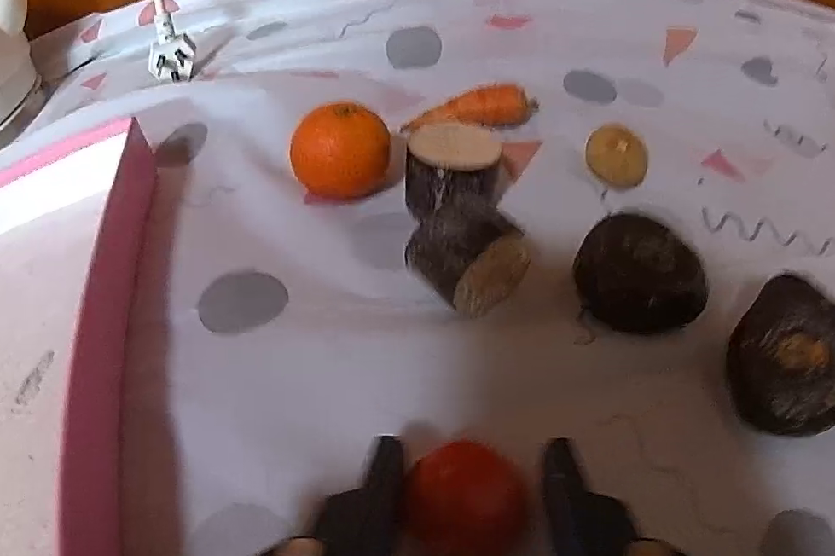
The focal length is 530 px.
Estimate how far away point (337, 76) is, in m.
0.251
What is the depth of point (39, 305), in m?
0.157
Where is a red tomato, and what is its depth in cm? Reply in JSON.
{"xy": [463, 494], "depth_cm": 10.2}
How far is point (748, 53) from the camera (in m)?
0.290
